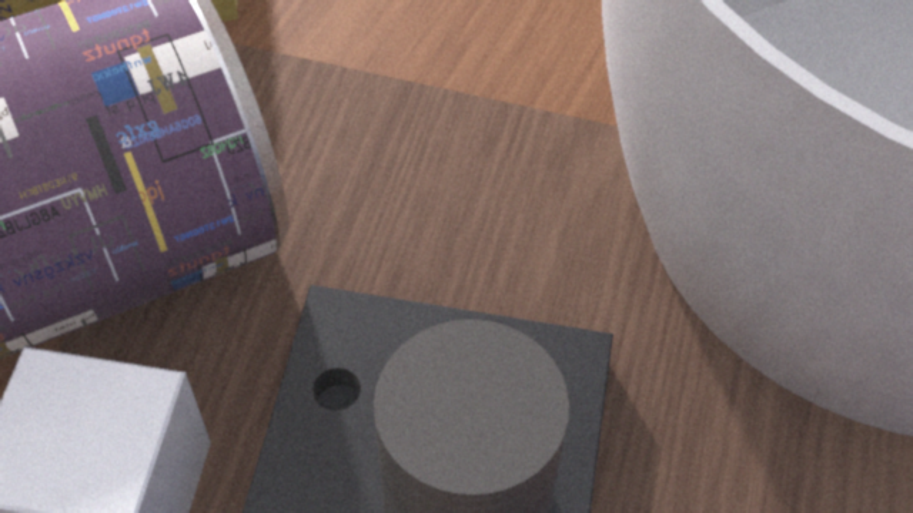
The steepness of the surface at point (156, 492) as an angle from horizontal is 90 deg.
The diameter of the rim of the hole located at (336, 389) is 1 cm.
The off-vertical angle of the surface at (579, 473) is 90 deg.
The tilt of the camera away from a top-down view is 34 deg.
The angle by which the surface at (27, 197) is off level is 43 deg.
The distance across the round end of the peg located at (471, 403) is 4 cm.
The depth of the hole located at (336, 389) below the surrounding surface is 1 cm.
